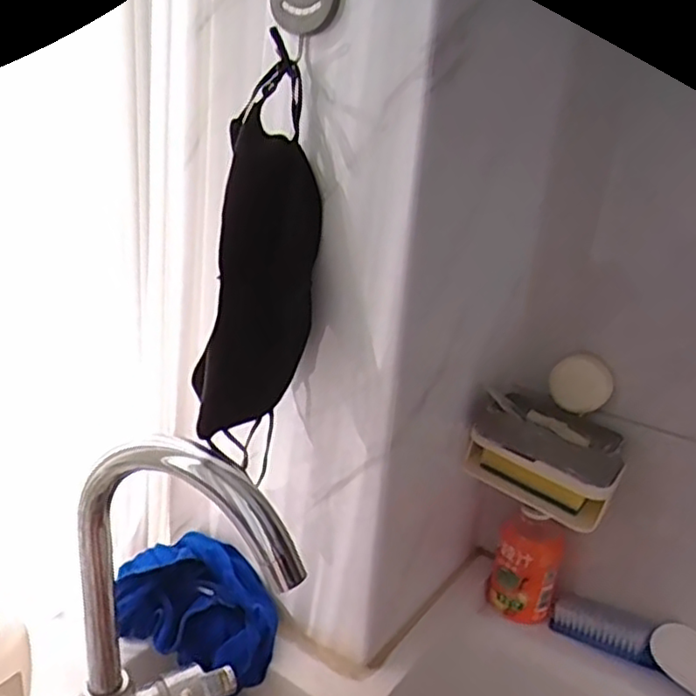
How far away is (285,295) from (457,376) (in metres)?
0.20

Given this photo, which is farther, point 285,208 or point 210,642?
point 210,642

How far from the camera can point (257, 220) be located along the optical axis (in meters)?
0.49

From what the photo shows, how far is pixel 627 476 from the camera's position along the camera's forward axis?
65.6 cm

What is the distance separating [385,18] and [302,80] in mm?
85

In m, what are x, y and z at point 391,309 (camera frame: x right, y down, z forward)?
(0.032, -0.029, 0.501)

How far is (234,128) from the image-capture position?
0.49m

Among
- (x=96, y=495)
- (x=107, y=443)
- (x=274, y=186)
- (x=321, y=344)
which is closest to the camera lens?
(x=96, y=495)

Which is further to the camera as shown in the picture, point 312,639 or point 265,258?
point 312,639

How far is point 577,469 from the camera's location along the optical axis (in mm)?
575

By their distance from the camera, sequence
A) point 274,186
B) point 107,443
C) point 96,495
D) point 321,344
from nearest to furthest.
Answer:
point 96,495 < point 274,186 < point 321,344 < point 107,443

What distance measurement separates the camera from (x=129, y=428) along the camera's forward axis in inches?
25.17

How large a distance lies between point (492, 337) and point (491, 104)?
0.22m

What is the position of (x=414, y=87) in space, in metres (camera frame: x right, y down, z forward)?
(0.045, -0.176, 0.453)

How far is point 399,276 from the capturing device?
0.49 m

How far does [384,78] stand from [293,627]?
1.623ft

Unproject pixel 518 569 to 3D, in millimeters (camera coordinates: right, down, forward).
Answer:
(174, 226, 681)

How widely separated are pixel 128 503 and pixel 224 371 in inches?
10.03

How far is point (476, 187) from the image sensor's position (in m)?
0.64

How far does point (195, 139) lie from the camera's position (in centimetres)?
59.5

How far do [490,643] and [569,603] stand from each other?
0.09m

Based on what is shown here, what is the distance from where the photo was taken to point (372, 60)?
456 millimetres

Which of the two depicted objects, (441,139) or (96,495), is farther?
(441,139)
